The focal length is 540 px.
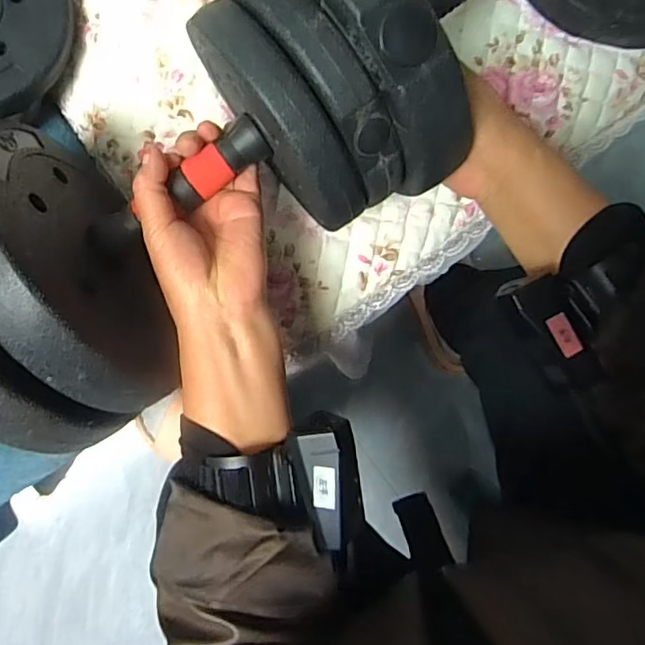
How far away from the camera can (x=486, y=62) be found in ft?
1.465

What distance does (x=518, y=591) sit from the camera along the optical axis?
0.975ft

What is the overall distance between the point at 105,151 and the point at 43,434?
25.5 cm

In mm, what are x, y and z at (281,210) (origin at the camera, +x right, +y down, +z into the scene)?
(-36, -96, 435)

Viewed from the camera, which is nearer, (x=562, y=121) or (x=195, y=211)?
(x=195, y=211)

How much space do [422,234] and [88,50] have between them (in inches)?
12.80

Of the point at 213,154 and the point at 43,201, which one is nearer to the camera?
the point at 43,201

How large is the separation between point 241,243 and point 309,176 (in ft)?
0.226

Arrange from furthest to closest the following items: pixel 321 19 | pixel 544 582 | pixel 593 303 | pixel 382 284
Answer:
pixel 382 284 > pixel 593 303 > pixel 544 582 > pixel 321 19

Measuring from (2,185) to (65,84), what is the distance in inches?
7.92

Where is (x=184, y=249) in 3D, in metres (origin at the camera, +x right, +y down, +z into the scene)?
(-0.087, -0.047, 0.321)

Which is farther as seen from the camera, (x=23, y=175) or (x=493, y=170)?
(x=493, y=170)

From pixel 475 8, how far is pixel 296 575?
0.447 meters

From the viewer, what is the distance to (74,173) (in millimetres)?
368

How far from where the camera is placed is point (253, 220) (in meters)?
0.347

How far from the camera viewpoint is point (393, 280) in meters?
0.468

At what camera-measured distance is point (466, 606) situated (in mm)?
299

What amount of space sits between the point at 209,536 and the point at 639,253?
295mm

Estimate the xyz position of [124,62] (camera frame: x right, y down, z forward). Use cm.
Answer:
(-16.7, -22.0, 40.9)

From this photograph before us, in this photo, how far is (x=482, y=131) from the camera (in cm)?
33.8

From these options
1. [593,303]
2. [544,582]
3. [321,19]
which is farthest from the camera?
[593,303]

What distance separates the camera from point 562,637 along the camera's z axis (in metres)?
0.259

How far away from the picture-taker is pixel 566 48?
45.7cm
